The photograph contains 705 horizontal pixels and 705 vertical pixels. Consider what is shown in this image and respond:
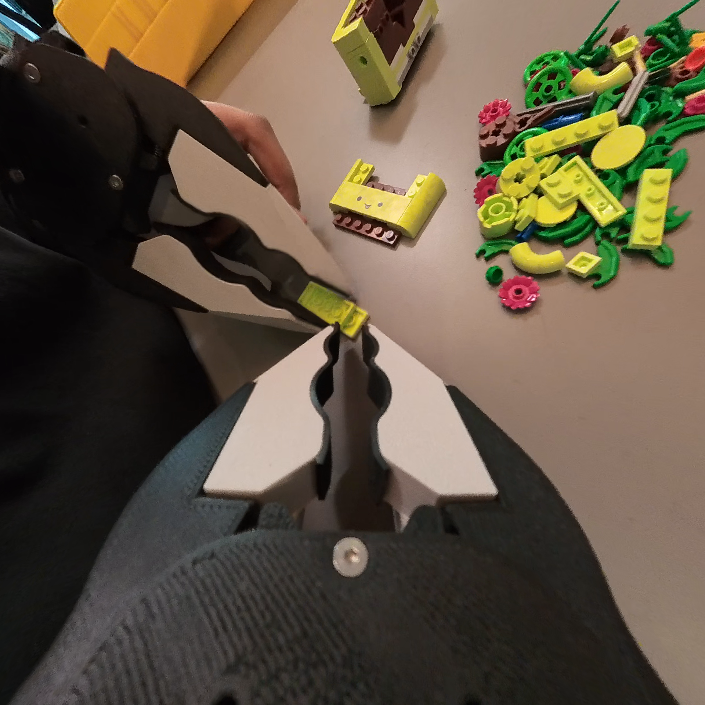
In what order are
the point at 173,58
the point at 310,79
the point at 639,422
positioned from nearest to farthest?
the point at 639,422, the point at 310,79, the point at 173,58

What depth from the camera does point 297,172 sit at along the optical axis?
8.63 inches

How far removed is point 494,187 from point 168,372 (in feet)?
0.70

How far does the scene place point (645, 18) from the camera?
0.14 meters

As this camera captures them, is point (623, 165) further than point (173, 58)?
No

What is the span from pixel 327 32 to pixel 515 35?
165mm

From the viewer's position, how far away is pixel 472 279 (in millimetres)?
141

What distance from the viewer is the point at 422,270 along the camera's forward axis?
0.505 feet

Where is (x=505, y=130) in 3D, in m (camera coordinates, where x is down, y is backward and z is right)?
(-0.105, -0.140, 0.072)

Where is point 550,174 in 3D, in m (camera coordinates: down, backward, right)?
(-0.079, -0.131, 0.088)

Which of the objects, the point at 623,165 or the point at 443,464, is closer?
the point at 443,464

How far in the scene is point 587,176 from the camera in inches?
4.77

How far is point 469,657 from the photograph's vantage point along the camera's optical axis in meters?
0.04

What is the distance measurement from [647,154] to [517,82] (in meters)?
0.08

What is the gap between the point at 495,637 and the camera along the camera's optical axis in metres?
0.04

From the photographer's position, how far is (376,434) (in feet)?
0.25

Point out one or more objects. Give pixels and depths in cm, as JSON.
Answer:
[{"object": "taller lime box", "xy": [381, 49], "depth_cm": 17.0}]

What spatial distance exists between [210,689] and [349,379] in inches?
4.88
